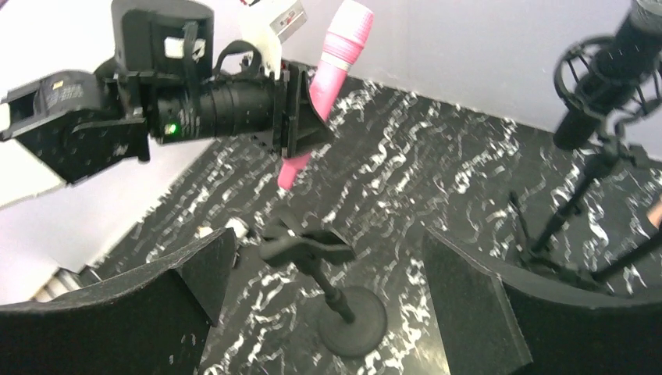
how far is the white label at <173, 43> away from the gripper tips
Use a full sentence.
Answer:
The gap from the gripper tips to the white label at <173, 43> is around 20.7 centimetres.
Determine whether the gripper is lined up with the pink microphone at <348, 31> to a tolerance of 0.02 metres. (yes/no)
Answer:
no
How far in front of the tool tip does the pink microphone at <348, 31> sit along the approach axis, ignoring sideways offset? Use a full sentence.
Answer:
The pink microphone at <348, 31> lies ahead of the gripper tips, along the gripper axis, by 29.4 centimetres.
